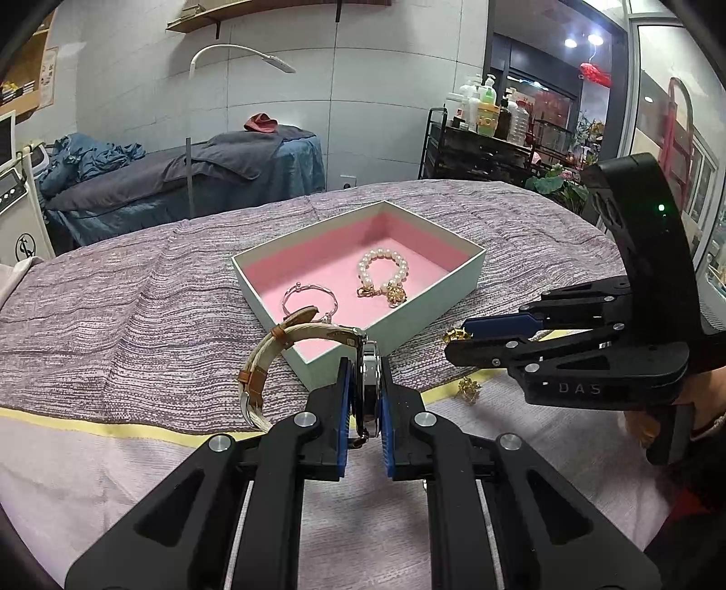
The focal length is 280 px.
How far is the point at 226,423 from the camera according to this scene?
0.525 ft

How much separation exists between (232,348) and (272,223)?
0.241m

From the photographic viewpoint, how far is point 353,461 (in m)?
0.151

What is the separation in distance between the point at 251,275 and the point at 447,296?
0.617 feet

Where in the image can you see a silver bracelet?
[311, 297]

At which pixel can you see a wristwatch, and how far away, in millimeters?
(370, 386), 99 millimeters

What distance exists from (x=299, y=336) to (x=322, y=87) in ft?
4.730

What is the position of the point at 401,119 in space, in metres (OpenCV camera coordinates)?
(0.195, -0.858, 1.176)

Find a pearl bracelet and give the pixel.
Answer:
(384, 272)

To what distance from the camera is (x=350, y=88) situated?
3.608ft

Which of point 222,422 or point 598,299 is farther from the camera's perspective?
point 222,422

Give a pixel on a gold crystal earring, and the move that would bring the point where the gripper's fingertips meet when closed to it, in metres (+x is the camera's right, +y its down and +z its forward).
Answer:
(470,390), offset (0.080, 0.037, 0.056)

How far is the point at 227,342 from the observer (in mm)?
216

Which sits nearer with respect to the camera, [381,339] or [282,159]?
[381,339]

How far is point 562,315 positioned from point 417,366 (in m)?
0.116

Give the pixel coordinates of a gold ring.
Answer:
(456, 336)

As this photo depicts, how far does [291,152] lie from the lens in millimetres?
821

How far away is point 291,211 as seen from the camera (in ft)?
1.422

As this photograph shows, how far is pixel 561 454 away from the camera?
0.437 feet

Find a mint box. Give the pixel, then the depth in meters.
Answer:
(436, 291), 0.215 meters

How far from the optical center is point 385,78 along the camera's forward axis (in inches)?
41.38

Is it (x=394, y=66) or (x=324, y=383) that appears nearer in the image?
(x=324, y=383)

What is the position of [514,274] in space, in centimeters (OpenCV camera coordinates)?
(18.4, -2.3, 30.1)
